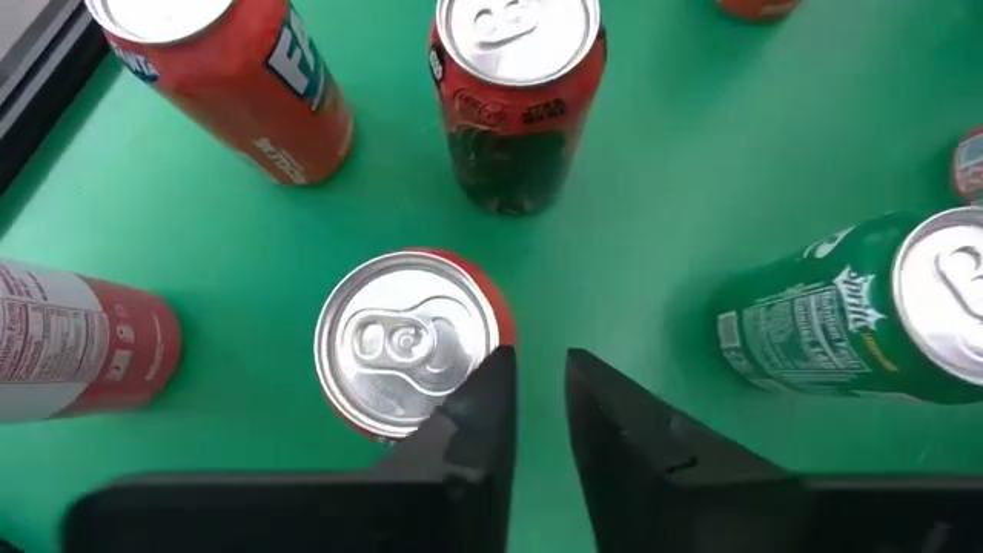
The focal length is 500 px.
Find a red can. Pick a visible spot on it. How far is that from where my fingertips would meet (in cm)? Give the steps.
Where the fingertips would meet: pixel (542, 368), depth ≈ 11.0 cm
Red can: pixel (409, 341), depth ≈ 14.6 cm
Ahead = object depth − fingertip depth = 14.6 − 11.0 = 3.6 cm
Right of the fingertips ≈ -3.5 cm
Down from the fingertips ≈ -0.1 cm
Distance = √(ahead² + right² + down²) = √(3.6² + (-3.5)² + (-0.1)²) = 5.0 cm
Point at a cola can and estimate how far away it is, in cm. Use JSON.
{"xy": [515, 92], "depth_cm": 16.8}
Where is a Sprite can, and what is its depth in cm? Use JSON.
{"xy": [876, 321], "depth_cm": 15.8}
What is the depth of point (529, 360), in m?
0.265
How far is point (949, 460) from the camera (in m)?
0.255
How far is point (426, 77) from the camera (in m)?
0.294
